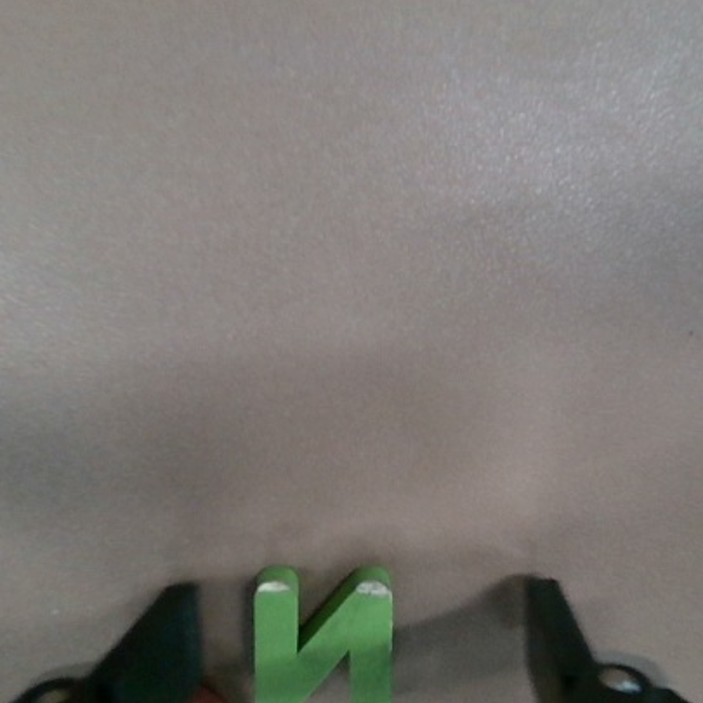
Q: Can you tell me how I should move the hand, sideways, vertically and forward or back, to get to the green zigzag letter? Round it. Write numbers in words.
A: Left one centimetre, down zero centimetres and back two centimetres
